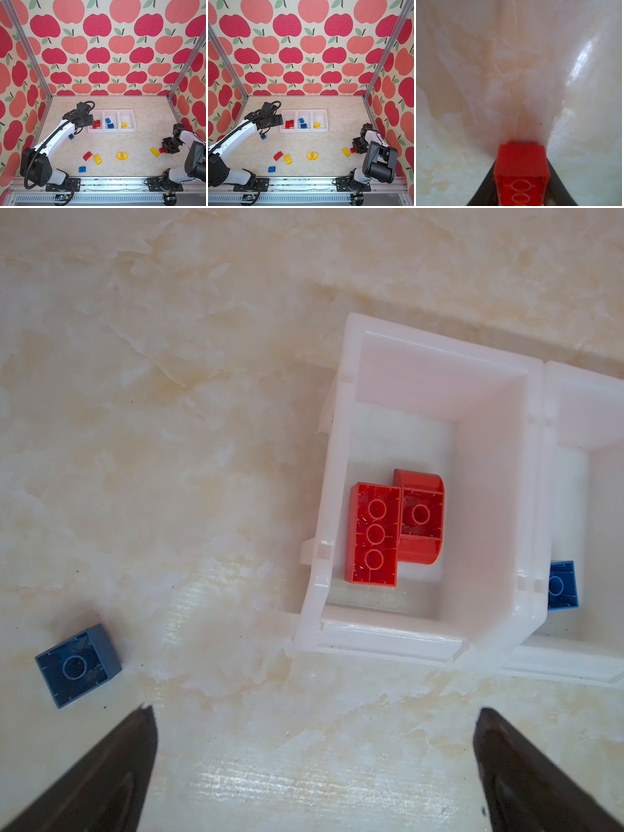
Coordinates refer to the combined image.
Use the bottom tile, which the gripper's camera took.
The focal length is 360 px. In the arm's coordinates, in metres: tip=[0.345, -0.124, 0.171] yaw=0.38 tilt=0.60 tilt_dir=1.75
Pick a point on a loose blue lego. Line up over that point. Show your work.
Loose blue lego: at (77, 666)
Going straight down, the gripper lands at: (278, 627)
Error right in the picture ≈ -0.119 m
Error up in the picture ≈ -0.016 m
Picture right, in the arm's axes = (cos(yaw), sin(yaw)) = (cos(0.38), sin(0.38)) = (0.929, 0.371)
Picture up, in the arm's axes = (-sin(yaw), cos(yaw)) = (-0.371, 0.929)
Move = error right × picture right + error up × picture up = -0.119 × (0.929, 0.371) + (-0.016) × (-0.371, 0.929) = (-0.105, -0.059) m
Goal = tip + move = (0.345, -0.124) + (-0.105, -0.059) = (0.240, -0.183) m
Length of the move = √((-0.105)² + (-0.059)²) = 0.120 m
Lined up already (within 0.02 m)? 0.120 ≥ 0.02, so no
